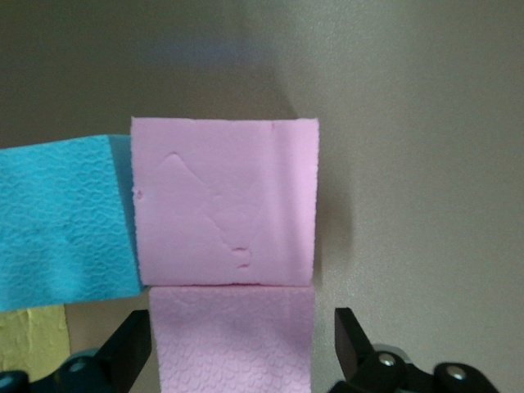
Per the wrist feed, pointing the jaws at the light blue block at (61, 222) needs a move up.
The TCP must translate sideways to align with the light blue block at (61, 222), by 6.1 cm left.
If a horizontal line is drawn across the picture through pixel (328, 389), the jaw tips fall above it.
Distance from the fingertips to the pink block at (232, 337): 4.6 cm.
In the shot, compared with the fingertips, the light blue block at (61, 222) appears higher.
